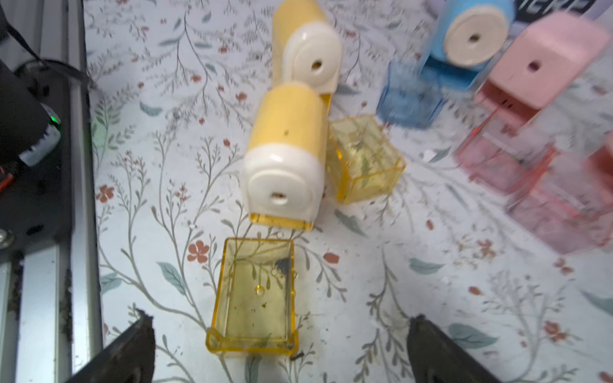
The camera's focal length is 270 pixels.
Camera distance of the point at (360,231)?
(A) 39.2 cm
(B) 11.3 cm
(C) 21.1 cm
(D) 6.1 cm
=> (C) 21.1 cm
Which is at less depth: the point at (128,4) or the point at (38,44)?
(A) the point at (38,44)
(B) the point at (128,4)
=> (A) the point at (38,44)
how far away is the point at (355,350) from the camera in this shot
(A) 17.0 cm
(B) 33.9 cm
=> (A) 17.0 cm
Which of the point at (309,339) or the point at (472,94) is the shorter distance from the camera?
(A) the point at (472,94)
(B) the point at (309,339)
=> (B) the point at (309,339)
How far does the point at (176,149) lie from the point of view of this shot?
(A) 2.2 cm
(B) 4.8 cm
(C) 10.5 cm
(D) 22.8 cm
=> (D) 22.8 cm
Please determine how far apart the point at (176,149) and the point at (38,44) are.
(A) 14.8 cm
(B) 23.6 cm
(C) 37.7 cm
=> (B) 23.6 cm
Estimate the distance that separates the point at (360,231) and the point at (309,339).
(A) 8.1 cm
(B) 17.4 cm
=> (A) 8.1 cm
